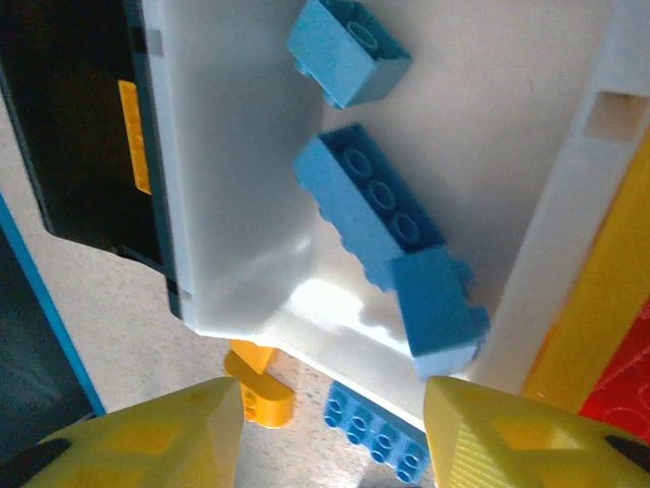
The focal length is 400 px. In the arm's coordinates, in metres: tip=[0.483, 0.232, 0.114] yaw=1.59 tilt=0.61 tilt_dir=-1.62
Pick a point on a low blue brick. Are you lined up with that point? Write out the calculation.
Low blue brick: pixel (382, 224)
Going straight down, the gripper lands at: (416, 303)
Error right in the image ≈ -0.022 m
Error up in the image ≈ 0.018 m
Image right, in the arm's axes = (cos(yaw), sin(yaw)) = (cos(1.59), sin(1.59)) = (-0.019, 1.000)
Image up, in the arm's axes = (-sin(yaw), cos(yaw)) = (-1.000, -0.019)
Move = error right × image right + error up × image up = -0.022 × (-0.019, 1.000) + 0.018 × (-1.000, -0.019) = (-0.018, -0.022) m
Goal = tip + move = (0.483, 0.232) + (-0.018, -0.022) = (0.465, 0.210) m
Distance to move = √((-0.018)² + (-0.022)²) = 0.028 m
Lined up (within 0.02 m)? 0.028 ≥ 0.02, so no
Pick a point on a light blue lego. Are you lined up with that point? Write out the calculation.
Light blue lego: pixel (339, 45)
Going straight down, the gripper lands at: (416, 303)
Error right in the image ≈ -0.039 m
Error up in the image ≈ 0.078 m
Image right, in the arm's axes = (cos(yaw), sin(yaw)) = (cos(1.59), sin(1.59)) = (-0.019, 1.000)
Image up, in the arm's axes = (-sin(yaw), cos(yaw)) = (-1.000, -0.019)
Move = error right × image right + error up × image up = -0.039 × (-0.019, 1.000) + 0.078 × (-1.000, -0.019) = (-0.077, -0.040) m
Goal = tip + move = (0.483, 0.232) + (-0.077, -0.040) = (0.406, 0.192) m
Distance to move = √((-0.077)² + (-0.040)²) = 0.087 m
Lined up (within 0.02 m)? 0.087 ≥ 0.02, so no
